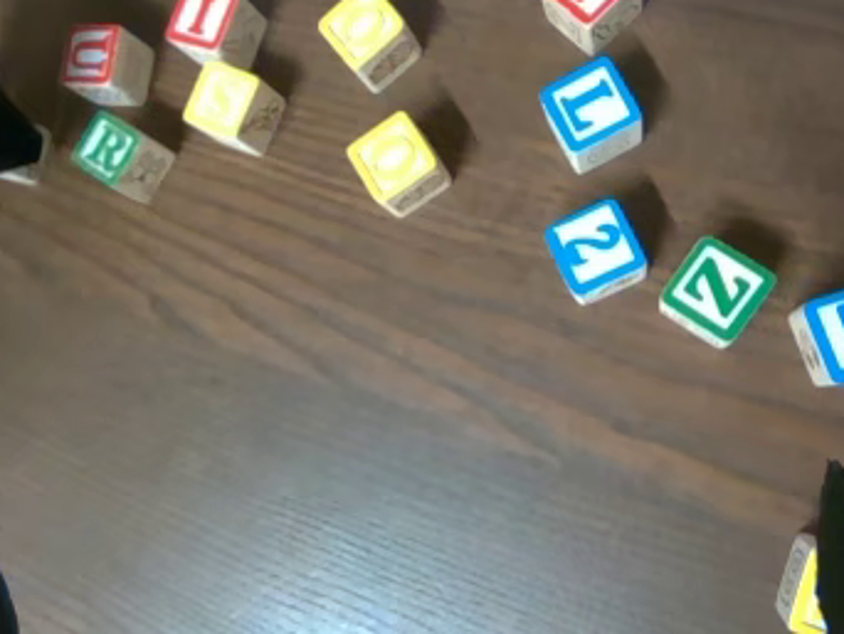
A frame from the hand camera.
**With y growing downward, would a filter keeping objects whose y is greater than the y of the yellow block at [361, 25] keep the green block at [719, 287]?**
Yes.

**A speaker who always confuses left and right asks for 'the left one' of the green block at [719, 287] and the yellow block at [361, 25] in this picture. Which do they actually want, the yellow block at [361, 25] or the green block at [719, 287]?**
The green block.

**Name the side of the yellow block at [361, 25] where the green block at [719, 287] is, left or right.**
Right.

